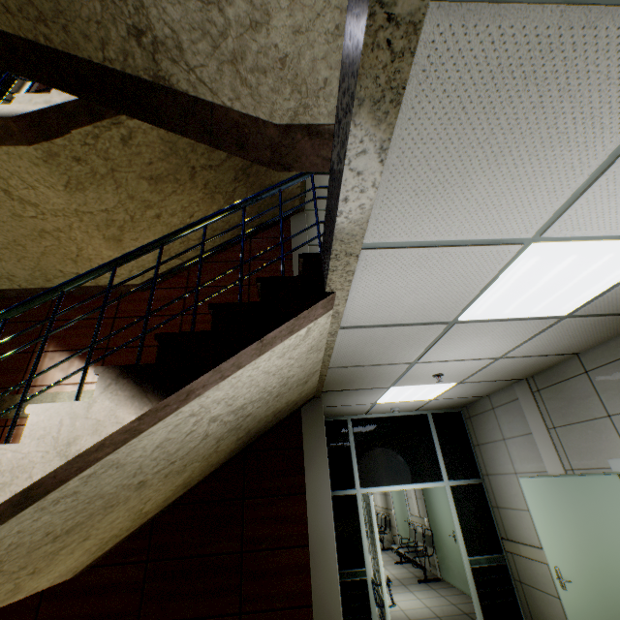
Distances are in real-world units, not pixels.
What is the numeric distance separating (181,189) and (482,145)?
3.82 metres

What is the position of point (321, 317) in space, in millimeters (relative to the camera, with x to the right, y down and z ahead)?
(74, 48, 2049)

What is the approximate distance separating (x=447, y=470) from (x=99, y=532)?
5.37 metres

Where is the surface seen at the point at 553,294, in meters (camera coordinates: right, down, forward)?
(1.82, -0.11, 2.31)

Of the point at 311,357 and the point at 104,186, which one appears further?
the point at 104,186

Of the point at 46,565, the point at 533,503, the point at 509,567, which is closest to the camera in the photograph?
the point at 46,565

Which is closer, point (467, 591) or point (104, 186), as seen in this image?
point (104, 186)

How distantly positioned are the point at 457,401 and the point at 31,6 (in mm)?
6486

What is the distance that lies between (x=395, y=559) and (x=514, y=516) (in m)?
6.33

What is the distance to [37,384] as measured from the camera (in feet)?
13.7

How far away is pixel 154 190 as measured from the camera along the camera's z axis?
12.6ft

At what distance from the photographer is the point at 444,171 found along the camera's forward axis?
1.29m

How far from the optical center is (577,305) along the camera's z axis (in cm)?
250

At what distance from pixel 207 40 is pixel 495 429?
6.15 metres

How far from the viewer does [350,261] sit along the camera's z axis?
163 centimetres

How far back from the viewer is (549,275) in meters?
2.07

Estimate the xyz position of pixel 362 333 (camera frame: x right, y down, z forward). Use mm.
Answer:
(456, 205, 2678)

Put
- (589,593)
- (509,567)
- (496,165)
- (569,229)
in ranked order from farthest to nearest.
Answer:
(509,567), (589,593), (569,229), (496,165)

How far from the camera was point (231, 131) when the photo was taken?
56.1 inches

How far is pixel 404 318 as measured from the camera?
97.3 inches

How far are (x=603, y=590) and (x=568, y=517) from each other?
65 centimetres

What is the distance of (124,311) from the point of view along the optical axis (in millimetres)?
4773

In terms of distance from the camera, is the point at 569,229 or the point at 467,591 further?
the point at 467,591
